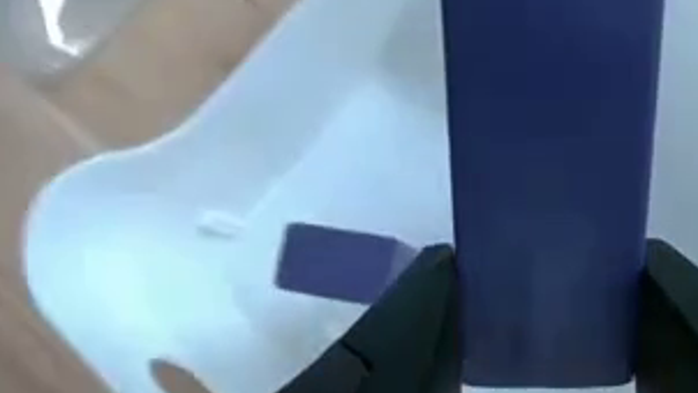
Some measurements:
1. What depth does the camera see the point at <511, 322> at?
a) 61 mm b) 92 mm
b
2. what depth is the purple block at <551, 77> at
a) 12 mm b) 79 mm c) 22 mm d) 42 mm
b
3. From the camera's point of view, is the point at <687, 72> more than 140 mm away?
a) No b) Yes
b
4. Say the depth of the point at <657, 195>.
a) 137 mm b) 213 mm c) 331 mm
b
